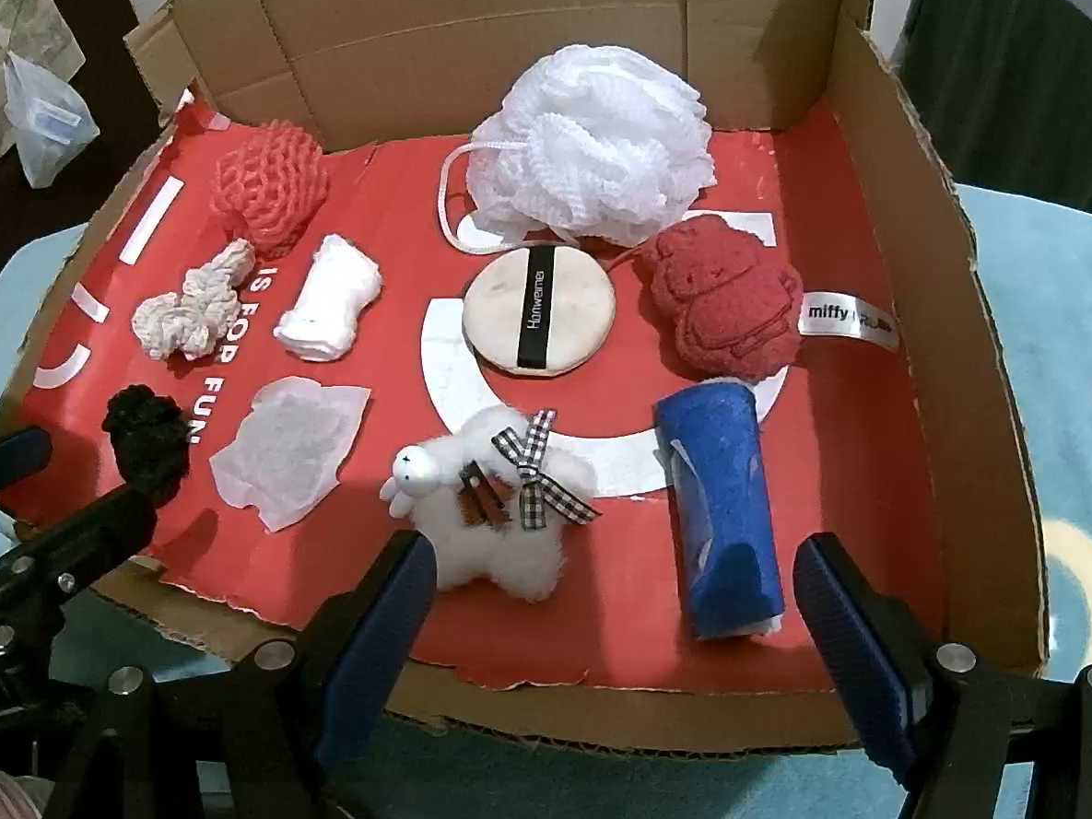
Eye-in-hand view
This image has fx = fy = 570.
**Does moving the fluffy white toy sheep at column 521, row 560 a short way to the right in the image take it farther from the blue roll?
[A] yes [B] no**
B

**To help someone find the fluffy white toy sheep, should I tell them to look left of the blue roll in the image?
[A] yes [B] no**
A

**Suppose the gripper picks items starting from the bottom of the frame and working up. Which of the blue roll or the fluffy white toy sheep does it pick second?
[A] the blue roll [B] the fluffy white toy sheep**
A

